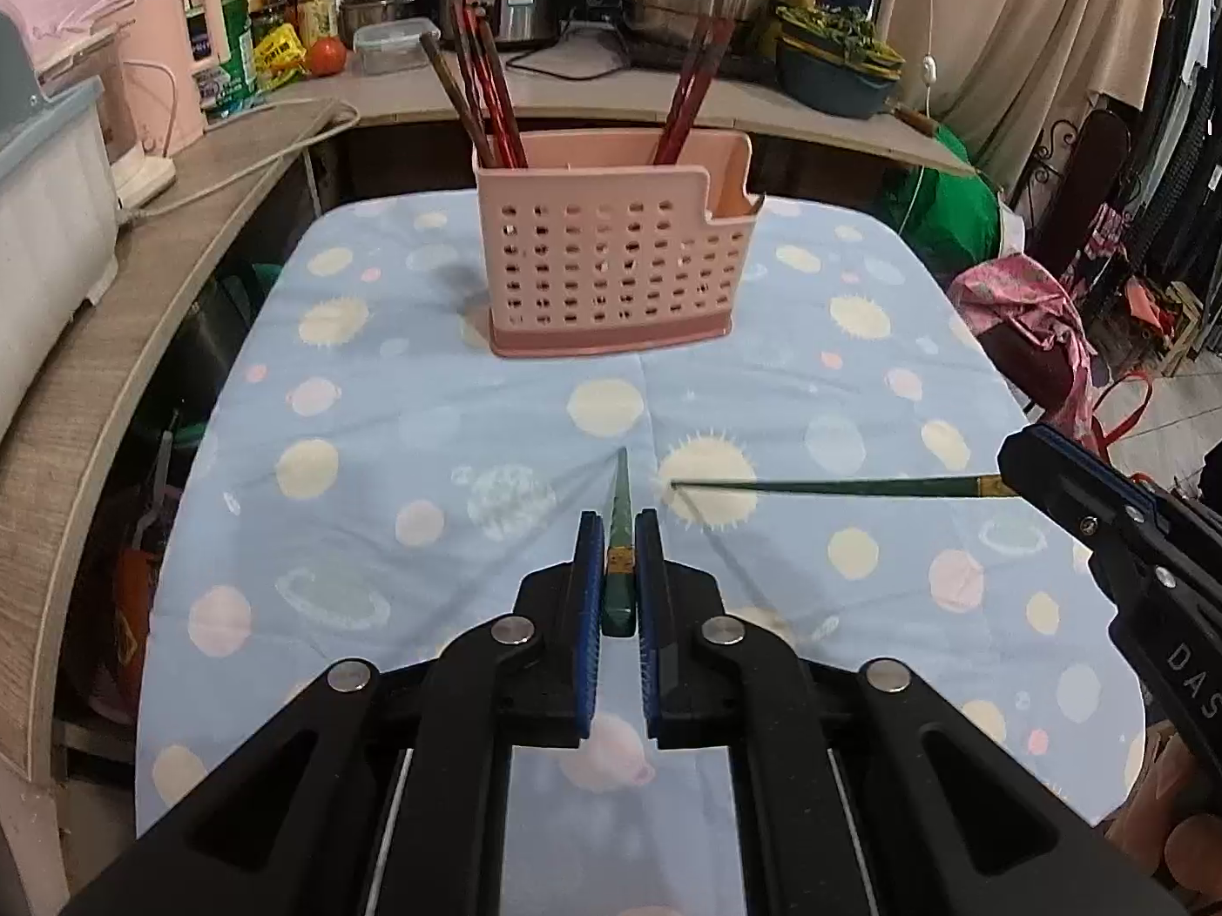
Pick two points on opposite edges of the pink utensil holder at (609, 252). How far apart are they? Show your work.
Actual span ~ 15.8 cm
Opposite edges: (609, 130), (627, 350)
Apparent span = sqrt((627 - 609)**2 + (350 - 130)**2) = 221 px
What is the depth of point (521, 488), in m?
0.313
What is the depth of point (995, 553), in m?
0.297
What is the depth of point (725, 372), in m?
0.388
